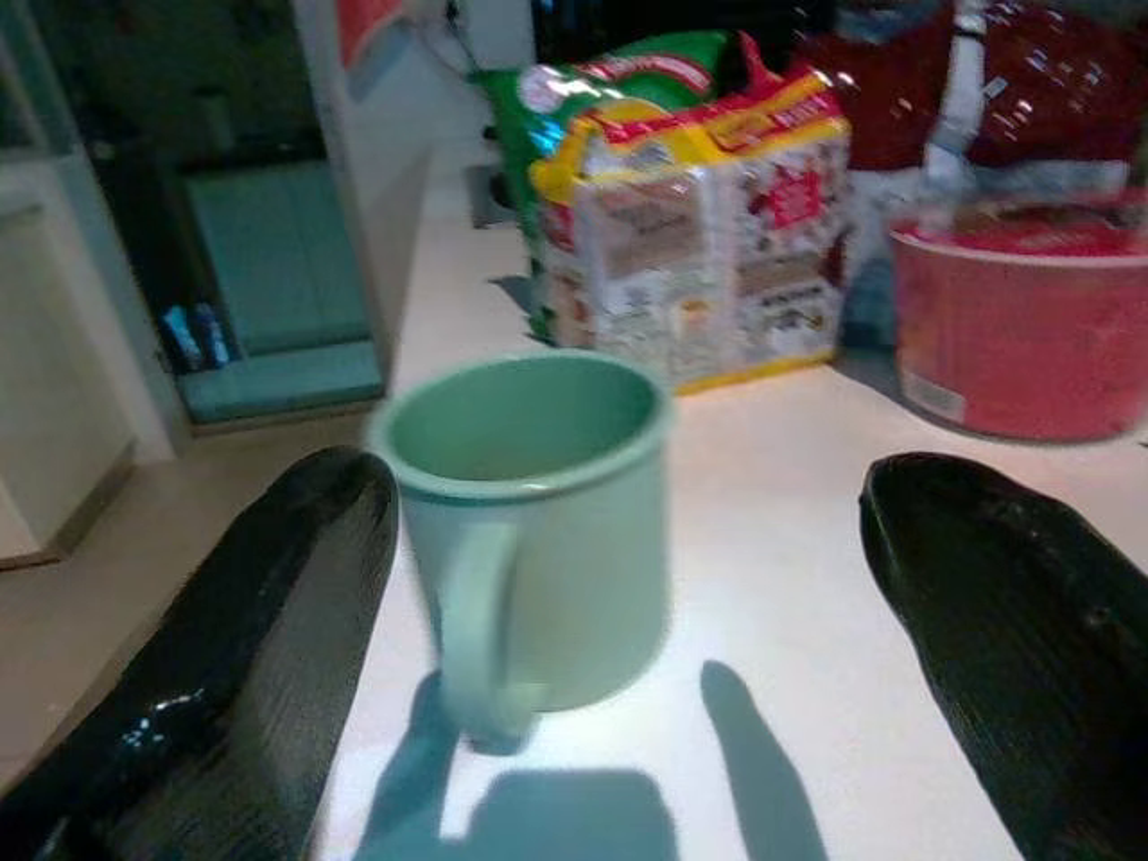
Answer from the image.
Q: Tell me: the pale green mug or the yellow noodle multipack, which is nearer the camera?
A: the pale green mug
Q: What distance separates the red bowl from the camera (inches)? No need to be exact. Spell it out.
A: eleven inches
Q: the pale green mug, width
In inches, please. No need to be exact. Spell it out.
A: three inches
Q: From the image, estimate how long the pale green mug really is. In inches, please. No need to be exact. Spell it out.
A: four inches
